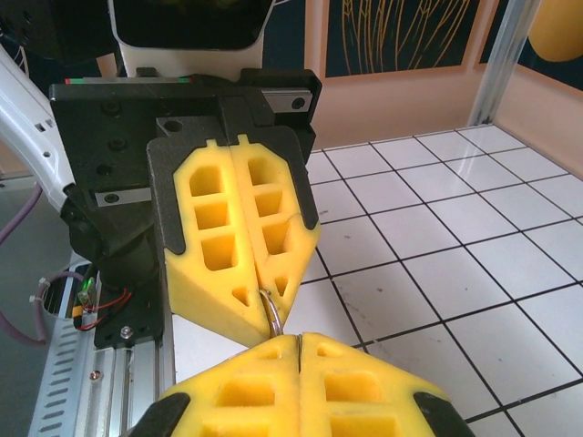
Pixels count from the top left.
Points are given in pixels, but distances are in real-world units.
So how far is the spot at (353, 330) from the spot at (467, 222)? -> approx 26.8cm
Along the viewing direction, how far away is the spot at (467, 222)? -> 54.2cm.
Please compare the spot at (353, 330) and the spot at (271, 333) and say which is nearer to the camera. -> The spot at (271, 333), it seems.
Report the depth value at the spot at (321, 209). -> Roughly 56.5cm.
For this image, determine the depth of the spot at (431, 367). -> Estimated at 37.1cm.
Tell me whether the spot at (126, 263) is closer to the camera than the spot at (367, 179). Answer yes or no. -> yes
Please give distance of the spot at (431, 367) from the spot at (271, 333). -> Best guess: 32.8cm.
